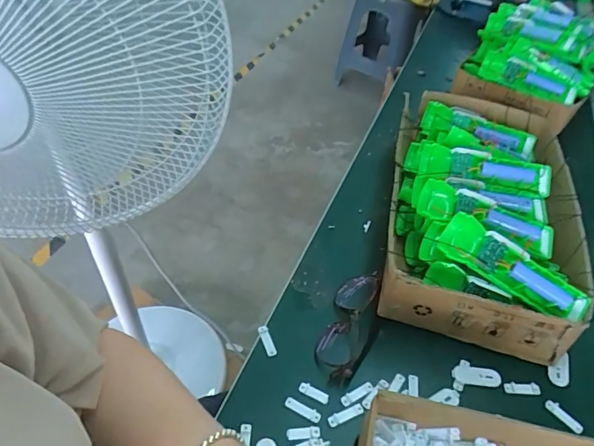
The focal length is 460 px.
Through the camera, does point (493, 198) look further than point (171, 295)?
No

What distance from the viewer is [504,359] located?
0.496m

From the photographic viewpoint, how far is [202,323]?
1252 mm

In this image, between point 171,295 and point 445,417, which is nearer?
point 445,417

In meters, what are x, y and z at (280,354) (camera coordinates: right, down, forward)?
(-0.017, 0.142, 0.493)

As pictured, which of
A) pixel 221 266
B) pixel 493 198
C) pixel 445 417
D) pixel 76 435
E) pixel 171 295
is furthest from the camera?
pixel 221 266

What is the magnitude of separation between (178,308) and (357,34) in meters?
1.694

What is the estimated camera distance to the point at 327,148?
1.909 meters

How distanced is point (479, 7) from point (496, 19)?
33.4cm

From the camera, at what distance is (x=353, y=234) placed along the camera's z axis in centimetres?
62.1

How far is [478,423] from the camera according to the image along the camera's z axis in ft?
1.277

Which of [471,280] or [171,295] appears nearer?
[471,280]

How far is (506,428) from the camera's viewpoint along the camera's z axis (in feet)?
1.258

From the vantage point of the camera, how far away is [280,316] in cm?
52.4

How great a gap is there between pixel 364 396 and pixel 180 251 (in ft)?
3.848

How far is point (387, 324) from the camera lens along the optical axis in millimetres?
520

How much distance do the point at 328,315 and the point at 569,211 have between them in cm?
31.2

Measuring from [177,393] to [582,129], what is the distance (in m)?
0.753

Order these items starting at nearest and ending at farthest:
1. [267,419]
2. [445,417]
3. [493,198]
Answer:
[445,417] → [267,419] → [493,198]

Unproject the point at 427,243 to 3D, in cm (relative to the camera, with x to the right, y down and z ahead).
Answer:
(15.1, 2.4, 52.2)

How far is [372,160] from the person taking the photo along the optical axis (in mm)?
750

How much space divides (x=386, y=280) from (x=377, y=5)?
184.4 centimetres

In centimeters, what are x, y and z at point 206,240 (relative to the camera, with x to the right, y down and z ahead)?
(-30.8, 6.2, 157.0)
